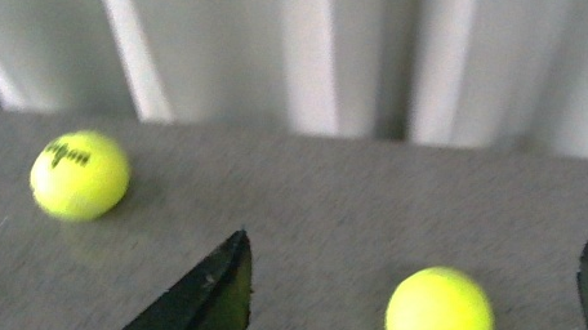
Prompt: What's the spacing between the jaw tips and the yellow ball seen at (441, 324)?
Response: about 22.2cm

